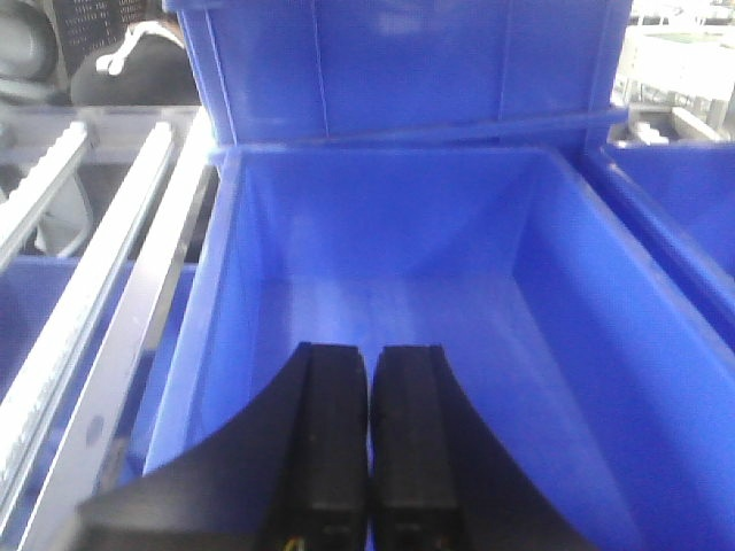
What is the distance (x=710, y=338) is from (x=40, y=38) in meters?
1.108

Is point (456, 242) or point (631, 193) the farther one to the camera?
point (456, 242)

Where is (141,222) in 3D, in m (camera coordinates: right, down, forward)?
(-0.300, -0.038, 0.814)

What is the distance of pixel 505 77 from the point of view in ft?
1.922

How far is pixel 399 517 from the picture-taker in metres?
0.074

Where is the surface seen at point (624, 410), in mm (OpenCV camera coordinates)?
(217, 129, 455)

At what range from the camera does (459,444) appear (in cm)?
8.6

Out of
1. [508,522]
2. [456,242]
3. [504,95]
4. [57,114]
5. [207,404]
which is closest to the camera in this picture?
[508,522]

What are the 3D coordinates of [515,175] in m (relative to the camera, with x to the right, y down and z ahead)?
(0.176, -0.079, 0.613)

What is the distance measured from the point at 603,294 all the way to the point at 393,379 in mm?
431

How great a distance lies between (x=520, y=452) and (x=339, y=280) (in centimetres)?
27.6

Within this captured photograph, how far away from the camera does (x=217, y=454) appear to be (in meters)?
0.079

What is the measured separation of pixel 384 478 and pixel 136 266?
0.618 m

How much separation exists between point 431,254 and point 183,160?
16.98 inches

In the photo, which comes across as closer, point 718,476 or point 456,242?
point 718,476

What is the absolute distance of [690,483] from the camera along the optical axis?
378mm

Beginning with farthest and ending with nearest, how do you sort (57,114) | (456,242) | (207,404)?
1. (57,114)
2. (456,242)
3. (207,404)

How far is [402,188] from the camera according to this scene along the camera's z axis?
0.615 metres

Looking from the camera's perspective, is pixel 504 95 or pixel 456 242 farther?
pixel 456 242

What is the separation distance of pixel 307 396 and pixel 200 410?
25.1cm

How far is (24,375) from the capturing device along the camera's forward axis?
55.4 cm

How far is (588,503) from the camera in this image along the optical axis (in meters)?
0.454

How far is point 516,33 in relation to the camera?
1.846 feet
